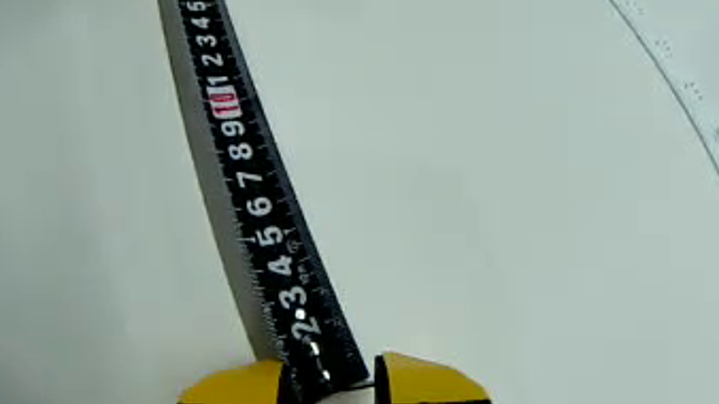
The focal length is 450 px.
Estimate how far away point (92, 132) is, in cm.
14.3
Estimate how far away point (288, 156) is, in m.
0.159
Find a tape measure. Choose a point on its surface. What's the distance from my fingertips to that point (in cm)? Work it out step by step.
Where the fingertips would meet: at (349, 354), depth ≈ 12.5 cm
Tape measure: at (275, 271), depth ≈ 12.8 cm
Forward = object depth - fingertip depth = 12.8 - 12.5 = 0.3 cm
Right of the fingertips ≈ -2.2 cm
Down from the fingertips ≈ -2.6 cm
Straight-line distance = √(forward² + right² + down²) = √(0.3² + (-2.2)² + (-2.6)²) = 3.4 cm
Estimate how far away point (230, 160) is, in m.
0.143
